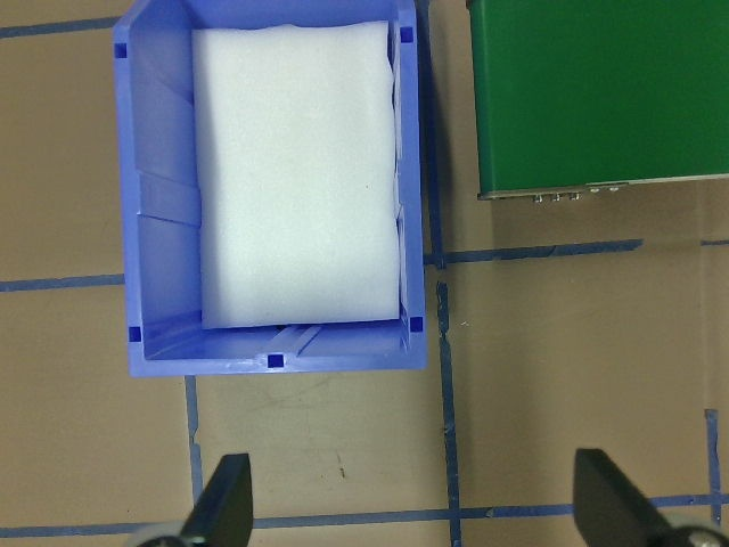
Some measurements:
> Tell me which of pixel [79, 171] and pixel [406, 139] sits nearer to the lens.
pixel [406, 139]
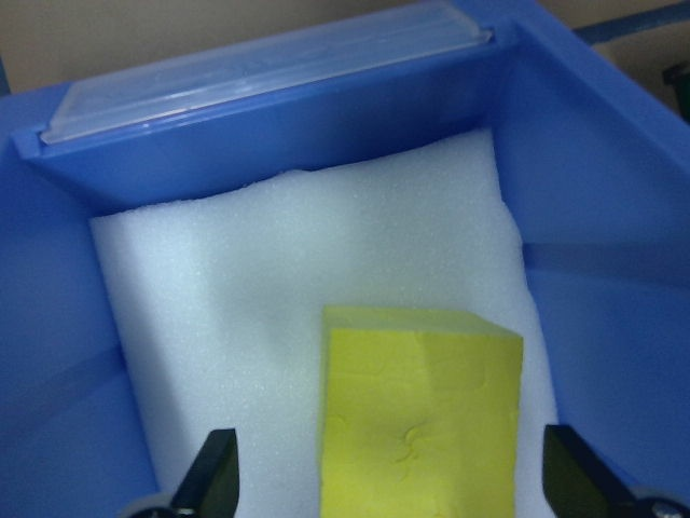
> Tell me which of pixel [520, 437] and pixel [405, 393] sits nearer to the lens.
pixel [405, 393]
